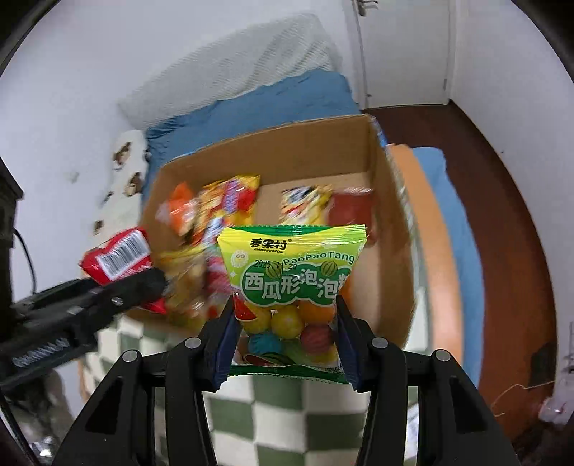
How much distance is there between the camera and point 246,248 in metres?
0.09

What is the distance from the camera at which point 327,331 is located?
0.336 feet

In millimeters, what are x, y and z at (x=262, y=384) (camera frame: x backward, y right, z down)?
(-253, -30, 188)

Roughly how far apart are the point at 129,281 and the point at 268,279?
0.07 meters

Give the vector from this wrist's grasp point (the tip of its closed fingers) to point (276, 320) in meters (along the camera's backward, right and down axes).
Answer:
(0.028, -0.005, 0.000)

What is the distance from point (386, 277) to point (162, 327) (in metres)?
0.35

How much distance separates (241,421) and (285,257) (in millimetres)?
307

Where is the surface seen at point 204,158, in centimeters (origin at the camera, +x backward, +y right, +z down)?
(-29.4, -11.9, -12.6)

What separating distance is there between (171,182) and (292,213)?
0.22m

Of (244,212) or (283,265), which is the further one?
(244,212)

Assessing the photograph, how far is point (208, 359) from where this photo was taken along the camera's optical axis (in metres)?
0.07

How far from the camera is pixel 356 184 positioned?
304 millimetres

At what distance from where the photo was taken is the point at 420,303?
0.22 m

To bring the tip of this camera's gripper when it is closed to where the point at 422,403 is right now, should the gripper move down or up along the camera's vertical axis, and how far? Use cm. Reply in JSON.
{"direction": "down", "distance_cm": 2.3}

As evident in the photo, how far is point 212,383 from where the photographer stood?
0.07 m

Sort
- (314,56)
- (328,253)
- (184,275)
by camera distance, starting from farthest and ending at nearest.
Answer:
(314,56) > (184,275) > (328,253)

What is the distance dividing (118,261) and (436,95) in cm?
213.7

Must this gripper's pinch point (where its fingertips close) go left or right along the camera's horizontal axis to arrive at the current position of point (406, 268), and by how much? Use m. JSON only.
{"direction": "right", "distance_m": 0.106}

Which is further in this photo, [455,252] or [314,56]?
[314,56]

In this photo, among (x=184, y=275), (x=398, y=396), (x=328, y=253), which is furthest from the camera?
(x=184, y=275)

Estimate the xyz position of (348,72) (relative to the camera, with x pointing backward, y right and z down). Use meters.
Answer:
(-1.137, 0.433, -1.179)

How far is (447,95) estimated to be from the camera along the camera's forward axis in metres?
1.16

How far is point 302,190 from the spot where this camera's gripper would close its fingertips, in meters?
0.20

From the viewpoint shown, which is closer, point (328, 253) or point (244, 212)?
point (328, 253)

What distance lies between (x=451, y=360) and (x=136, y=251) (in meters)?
0.21

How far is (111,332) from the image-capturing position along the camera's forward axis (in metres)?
0.35

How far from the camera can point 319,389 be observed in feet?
0.75
